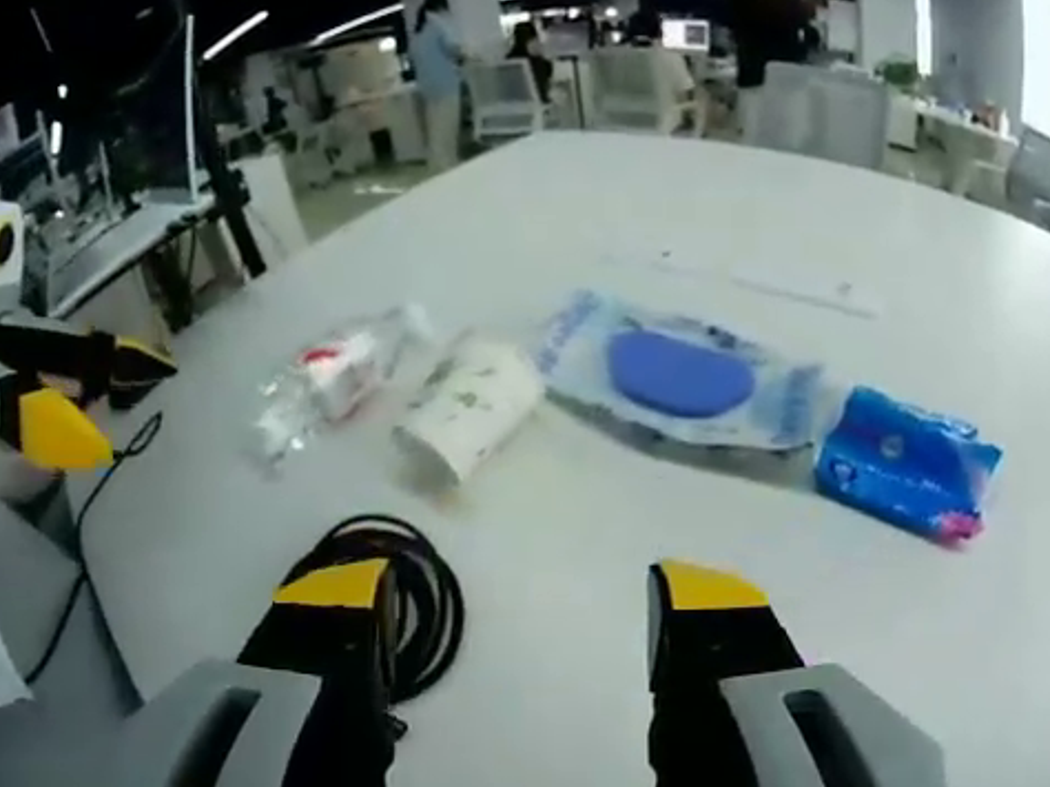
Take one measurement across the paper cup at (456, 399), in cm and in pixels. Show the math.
Real span ≈ 5.8 cm
Edge pixels: (429, 377), (505, 438)
Span in pixels = √((505 - 429)² + (438 - 377)²) = 97 px
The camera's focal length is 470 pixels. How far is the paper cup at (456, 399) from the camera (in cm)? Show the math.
Depth = focal length · real span / span in pixels = 470 · 5.8 / 97 = 28.1 cm
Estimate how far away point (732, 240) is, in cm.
48.8
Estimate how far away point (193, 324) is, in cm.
53.8
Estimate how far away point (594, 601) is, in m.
0.210
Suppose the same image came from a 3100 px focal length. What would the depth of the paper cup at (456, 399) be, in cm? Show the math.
Depth = focal length · real span / span in pixels = 3100 · 5.8 / 97 = 185.4 cm
